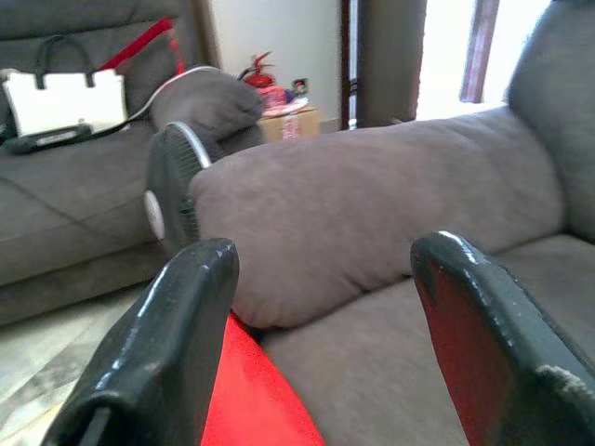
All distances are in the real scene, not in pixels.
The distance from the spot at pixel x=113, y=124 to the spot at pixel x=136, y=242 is 37.4 centimetres.
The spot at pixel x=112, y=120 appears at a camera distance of 107.1 centimetres.
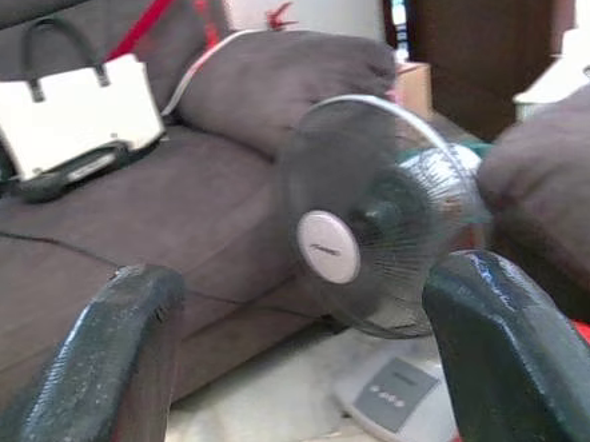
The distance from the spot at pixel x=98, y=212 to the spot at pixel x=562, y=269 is 63.2 centimetres.
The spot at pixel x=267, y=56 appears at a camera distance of 95.9 centimetres.
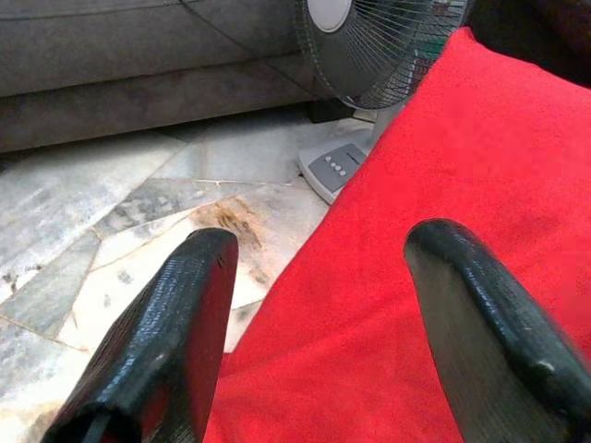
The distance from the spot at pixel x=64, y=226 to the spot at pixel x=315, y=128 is 58.3 centimetres.
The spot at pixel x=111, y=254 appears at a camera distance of 66.4 centimetres.
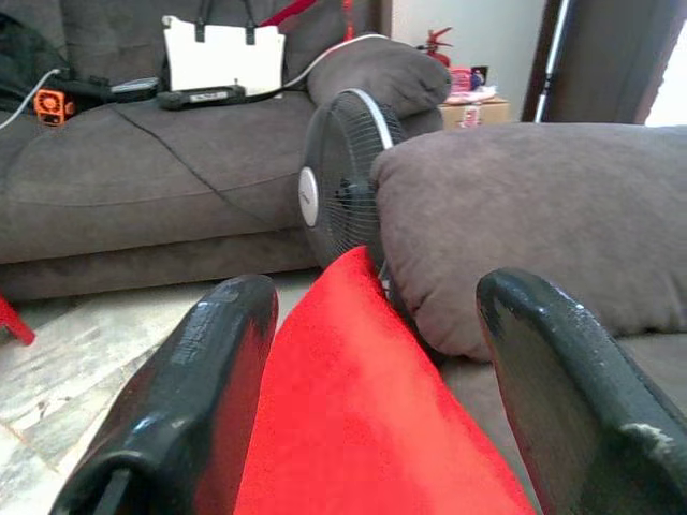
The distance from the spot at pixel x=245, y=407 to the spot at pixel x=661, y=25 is 136.3 centimetres.
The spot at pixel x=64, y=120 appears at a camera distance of 104.6 centimetres.
